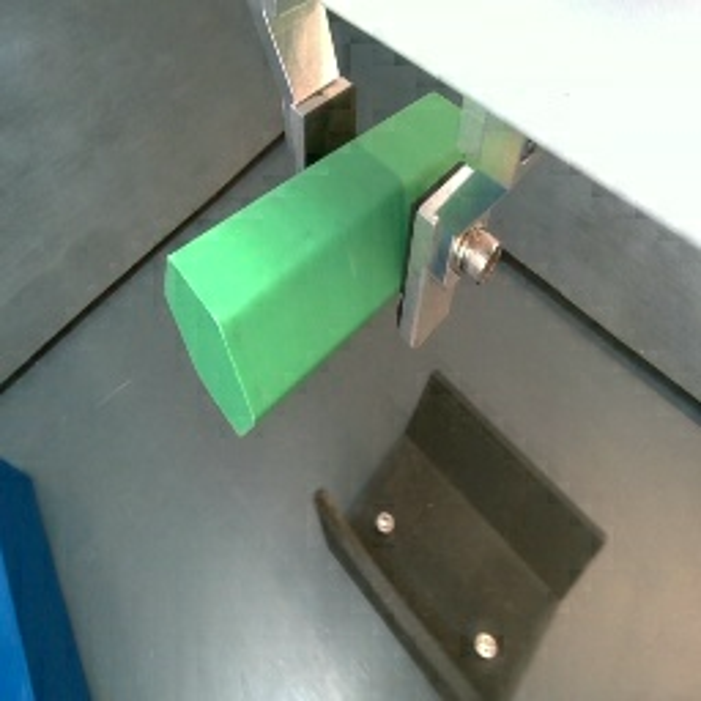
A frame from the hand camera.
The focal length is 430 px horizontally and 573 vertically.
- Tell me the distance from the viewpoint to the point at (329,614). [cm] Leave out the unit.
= 26.1
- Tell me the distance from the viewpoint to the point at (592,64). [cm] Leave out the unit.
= 6.3
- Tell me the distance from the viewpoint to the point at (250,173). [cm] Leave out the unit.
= 42.0
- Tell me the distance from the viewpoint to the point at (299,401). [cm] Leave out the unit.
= 32.0
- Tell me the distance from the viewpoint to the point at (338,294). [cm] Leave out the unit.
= 11.9
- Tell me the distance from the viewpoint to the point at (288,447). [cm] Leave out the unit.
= 30.6
